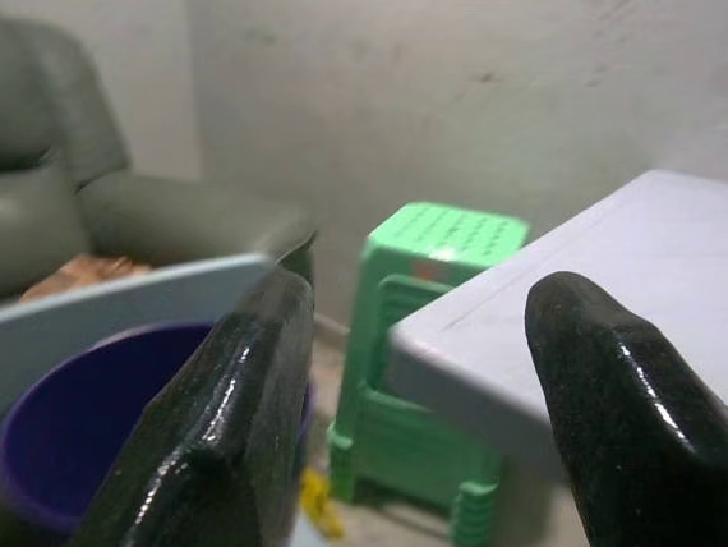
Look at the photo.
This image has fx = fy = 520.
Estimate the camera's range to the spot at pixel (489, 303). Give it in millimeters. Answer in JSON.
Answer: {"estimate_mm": 357}
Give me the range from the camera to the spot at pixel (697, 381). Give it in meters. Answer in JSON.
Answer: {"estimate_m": 0.064}
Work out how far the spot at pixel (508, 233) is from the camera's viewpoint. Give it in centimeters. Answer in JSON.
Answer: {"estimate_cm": 89.9}
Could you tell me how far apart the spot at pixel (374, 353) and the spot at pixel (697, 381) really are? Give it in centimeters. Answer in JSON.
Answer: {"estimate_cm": 85.8}
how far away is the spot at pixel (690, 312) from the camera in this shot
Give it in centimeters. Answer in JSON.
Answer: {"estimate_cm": 37.1}
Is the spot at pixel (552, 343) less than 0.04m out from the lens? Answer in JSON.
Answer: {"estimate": false}
